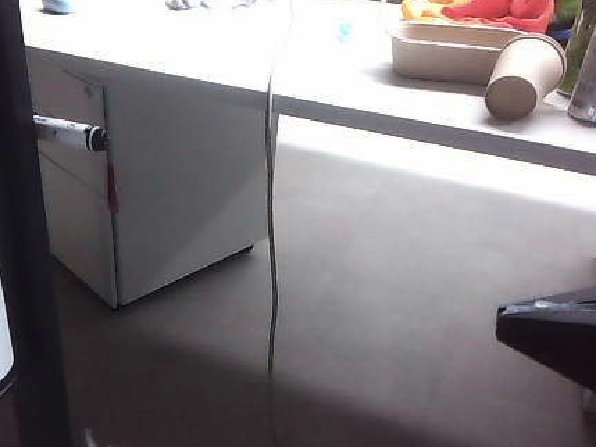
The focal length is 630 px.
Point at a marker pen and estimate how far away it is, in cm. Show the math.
Pixel: (71, 132)
Edge pixels: (35, 127), (108, 141)
Apparent size = sqrt((108 - 35)^2 + (141 - 127)^2) = 74 px
Real size: about 4.9 cm
Distance = focal length * real size / apparent size = 630 * 4.9 / 74 = 41.7 cm
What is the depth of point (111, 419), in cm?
128.0
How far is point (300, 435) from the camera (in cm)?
125.2
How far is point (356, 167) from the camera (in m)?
2.29
